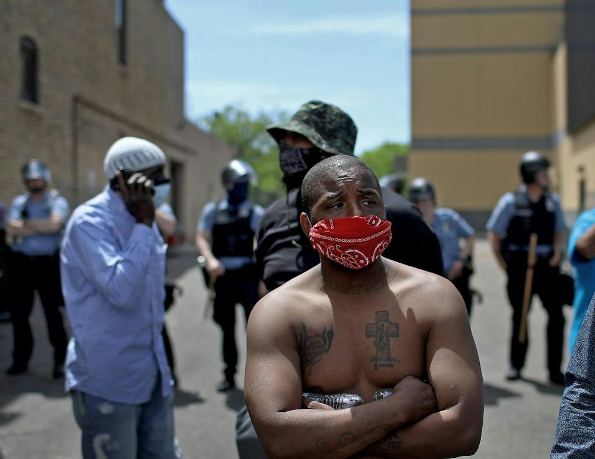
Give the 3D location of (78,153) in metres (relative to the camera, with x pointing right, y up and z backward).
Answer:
(-5.61, 1.95, -16.62)

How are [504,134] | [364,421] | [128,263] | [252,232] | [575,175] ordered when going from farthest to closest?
[504,134]
[575,175]
[252,232]
[128,263]
[364,421]

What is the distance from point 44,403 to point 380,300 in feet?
16.2

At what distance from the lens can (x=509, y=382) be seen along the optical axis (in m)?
6.59

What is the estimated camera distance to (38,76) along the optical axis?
14312 mm

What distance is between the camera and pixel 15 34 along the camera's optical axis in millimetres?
12969

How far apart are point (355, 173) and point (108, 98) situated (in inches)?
702

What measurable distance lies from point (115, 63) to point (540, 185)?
50.0 feet

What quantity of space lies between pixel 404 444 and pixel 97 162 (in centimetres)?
1757

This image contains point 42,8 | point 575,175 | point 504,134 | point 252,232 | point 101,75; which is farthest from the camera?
point 504,134

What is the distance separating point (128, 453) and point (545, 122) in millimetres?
29758

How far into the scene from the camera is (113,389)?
2967 mm

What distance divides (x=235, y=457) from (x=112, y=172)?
2525mm

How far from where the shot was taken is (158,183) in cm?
345

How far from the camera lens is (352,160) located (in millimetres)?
2105

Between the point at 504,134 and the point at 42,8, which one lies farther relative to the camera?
the point at 504,134

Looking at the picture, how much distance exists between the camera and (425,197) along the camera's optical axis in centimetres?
730

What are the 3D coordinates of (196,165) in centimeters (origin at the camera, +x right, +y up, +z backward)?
(-489, 312, -3139)

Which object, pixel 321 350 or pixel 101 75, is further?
pixel 101 75

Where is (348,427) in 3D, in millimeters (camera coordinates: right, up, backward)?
(141, -551, -1803)

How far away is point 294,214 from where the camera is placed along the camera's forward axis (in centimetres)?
297

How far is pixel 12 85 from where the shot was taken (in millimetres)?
12945

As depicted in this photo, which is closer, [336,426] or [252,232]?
[336,426]
